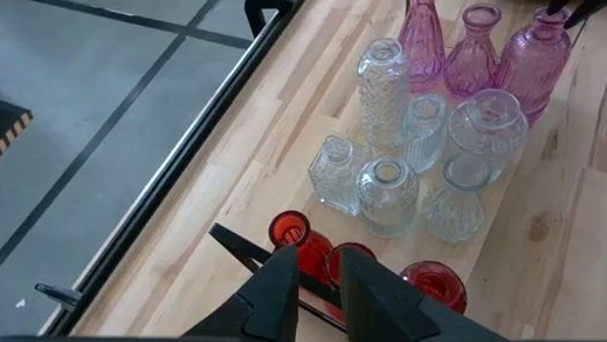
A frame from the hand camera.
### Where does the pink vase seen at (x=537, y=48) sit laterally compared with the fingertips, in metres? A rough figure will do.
0.24 metres to the right

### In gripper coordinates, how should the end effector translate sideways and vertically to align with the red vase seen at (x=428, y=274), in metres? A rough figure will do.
0.09 metres to the right, 0.09 metres down

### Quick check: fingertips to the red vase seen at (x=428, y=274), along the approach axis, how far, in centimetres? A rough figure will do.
roughly 14 centimetres

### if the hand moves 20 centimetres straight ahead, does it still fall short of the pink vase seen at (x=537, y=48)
yes

